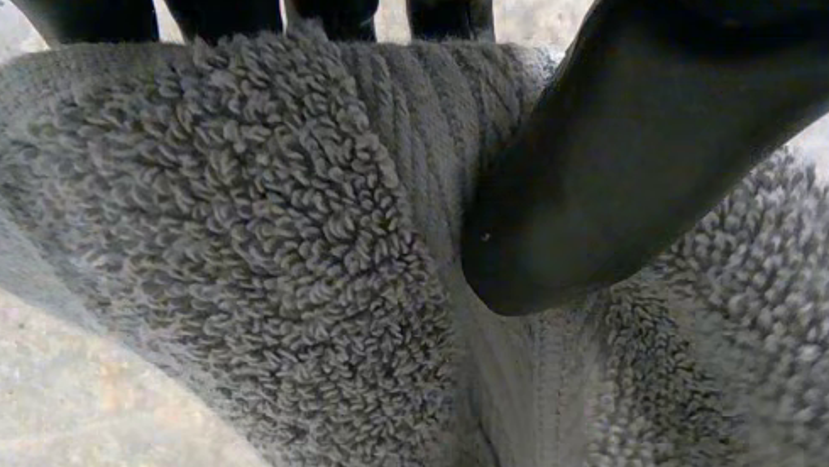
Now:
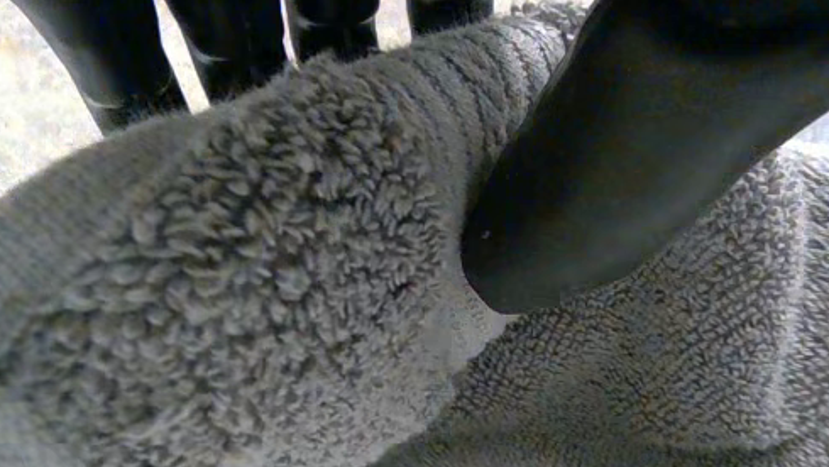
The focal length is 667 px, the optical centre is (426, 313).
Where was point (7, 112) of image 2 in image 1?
[102, 436]
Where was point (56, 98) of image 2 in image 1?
[150, 418]
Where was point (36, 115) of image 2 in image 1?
[129, 436]
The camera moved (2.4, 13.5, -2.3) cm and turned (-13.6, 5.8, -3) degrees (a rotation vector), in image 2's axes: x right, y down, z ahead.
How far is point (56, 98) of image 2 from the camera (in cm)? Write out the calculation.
Same point in image 1: (150, 418)
Lens distortion: small
Without the rotation = (150, 418) rotated by (13.6, -5.8, 3) degrees = (68, 243)
Disparity in y = 243 - 98 = 145 px
Pixels from centre = 243 - 313 = -70 px
Depth = (focal length * move down - pixels from centre * move ahead) / disparity = (667 * 13.5 - (-70) * (-2.3)) / 145 = (9004.5 - 161) / 145 = 8843.5 / 145 = 61.0 cm
